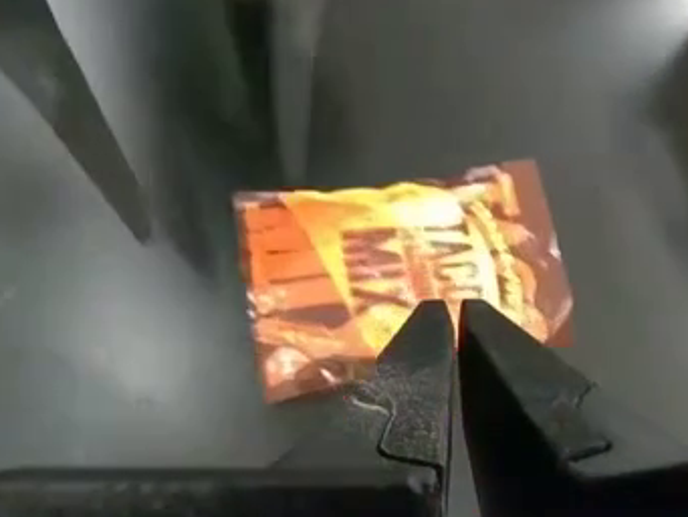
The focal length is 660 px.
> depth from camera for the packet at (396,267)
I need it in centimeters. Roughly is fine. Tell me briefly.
That's 25 cm.
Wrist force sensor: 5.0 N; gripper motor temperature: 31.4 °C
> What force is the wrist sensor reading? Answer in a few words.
5.0 N
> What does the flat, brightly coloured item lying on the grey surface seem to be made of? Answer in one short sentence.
It seems to be made of shiny plastic or foil.
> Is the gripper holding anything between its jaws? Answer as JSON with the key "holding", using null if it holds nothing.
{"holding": null}
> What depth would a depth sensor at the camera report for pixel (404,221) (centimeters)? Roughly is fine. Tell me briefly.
It's roughly 25 cm from the lens.
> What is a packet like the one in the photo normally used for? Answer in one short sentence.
It is normally used to hold a food product, such as a dry mix.
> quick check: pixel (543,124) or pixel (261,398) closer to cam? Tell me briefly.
I'd say pixel (261,398).
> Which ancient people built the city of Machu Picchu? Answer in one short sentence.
The Inca built Machu Picchu.
